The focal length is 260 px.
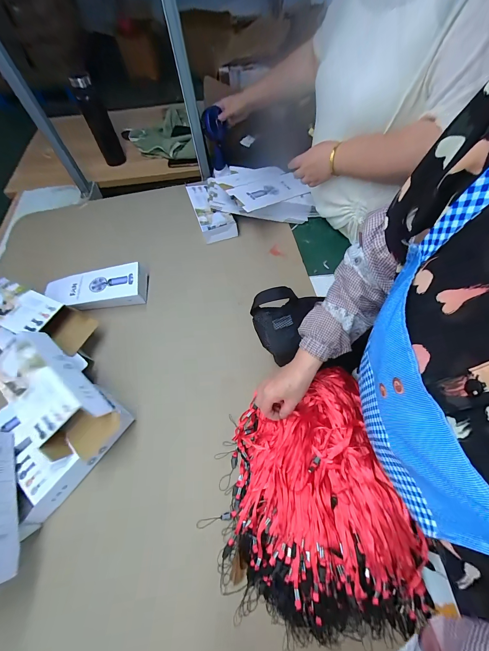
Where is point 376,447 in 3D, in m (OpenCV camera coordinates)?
(0.170, 0.157, 0.338)

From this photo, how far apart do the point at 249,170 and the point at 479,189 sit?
710 millimetres

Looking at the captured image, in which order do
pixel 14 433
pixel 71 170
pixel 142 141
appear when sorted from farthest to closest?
pixel 142 141
pixel 71 170
pixel 14 433

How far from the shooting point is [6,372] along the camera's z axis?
47.9 cm

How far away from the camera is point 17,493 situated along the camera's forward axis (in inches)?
17.77

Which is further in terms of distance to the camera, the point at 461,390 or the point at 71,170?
the point at 71,170

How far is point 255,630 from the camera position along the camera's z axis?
0.43m

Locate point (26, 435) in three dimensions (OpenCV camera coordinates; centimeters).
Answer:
(-38.3, 19.4, 46.3)

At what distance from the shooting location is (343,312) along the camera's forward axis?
0.41 metres

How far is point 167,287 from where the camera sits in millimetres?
719

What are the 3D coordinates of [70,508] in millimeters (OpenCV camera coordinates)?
(-349, 367, 527)

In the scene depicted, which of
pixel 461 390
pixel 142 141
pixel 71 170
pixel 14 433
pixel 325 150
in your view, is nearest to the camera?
pixel 461 390

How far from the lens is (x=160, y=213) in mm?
981

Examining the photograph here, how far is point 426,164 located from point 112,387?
68.9 centimetres

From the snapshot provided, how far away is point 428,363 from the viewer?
22.5 cm

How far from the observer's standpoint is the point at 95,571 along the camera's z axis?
1.553 feet

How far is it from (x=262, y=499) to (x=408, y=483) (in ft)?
0.78

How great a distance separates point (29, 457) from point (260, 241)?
2.348 ft

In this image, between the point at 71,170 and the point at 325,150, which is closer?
the point at 325,150

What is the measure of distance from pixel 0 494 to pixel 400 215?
69.5cm

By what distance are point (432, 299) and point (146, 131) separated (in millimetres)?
1299

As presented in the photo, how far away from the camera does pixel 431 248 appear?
0.23 meters

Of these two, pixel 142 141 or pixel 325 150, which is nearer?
pixel 325 150
